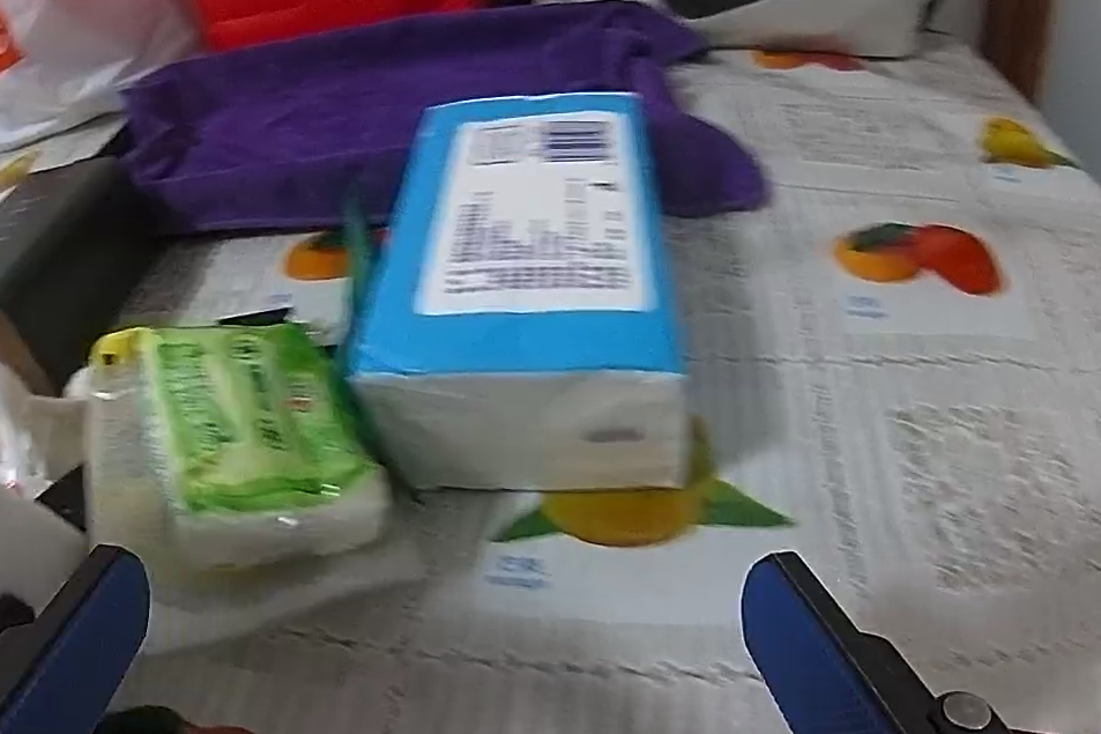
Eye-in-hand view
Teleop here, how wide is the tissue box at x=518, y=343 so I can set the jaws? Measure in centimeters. 8.7 cm
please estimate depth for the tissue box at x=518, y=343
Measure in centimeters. 18.4 cm
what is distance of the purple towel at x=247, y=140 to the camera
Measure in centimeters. 43.3 cm
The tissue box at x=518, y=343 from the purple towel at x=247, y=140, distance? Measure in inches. 12.5 in
